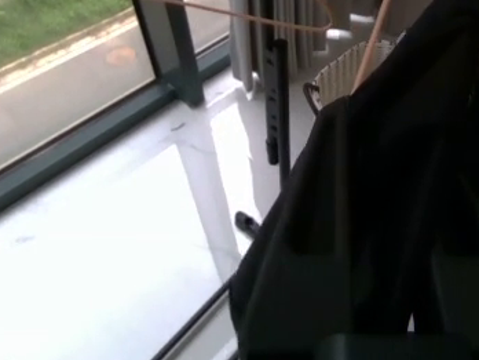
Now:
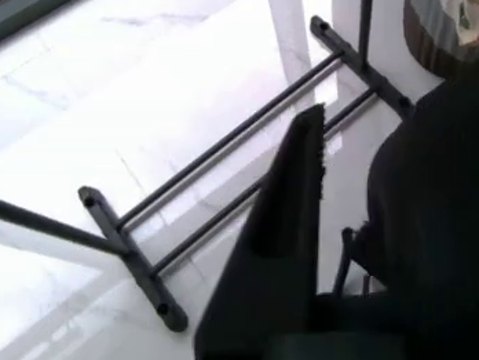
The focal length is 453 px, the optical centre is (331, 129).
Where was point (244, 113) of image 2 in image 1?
[174, 323]
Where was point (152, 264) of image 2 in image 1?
out of view
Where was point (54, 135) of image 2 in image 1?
out of view
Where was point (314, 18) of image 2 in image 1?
[238, 214]
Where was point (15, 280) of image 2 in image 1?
out of view
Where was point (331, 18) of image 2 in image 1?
[254, 210]
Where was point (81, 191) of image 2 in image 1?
out of view
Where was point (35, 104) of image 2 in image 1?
out of view
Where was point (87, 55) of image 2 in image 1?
out of view
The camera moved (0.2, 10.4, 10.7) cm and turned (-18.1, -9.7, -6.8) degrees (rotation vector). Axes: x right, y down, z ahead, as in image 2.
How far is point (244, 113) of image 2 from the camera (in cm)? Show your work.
Match in image 1: (174, 323)
Lens distortion: small
Corrected for the turn = (174, 323) rotated by (18.1, 9.7, 6.8) degrees = (253, 152)
Parallax in y = 152 − 113 = 39 px
Pixels from centre = 152 − 129 = 23 px
Depth = (focal length × move down − pixels from centre × move ahead) ÷ parallax = (453 × 10.4 − 23 × 10.7) ÷ 39 = (4711.2 − 246.1) ÷ 39 = 4465.1 ÷ 39 = 114.5 cm
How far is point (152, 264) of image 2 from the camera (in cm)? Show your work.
Match in image 1: out of view, so can't triangulate
Estimated depth ≈ 99.2 cm
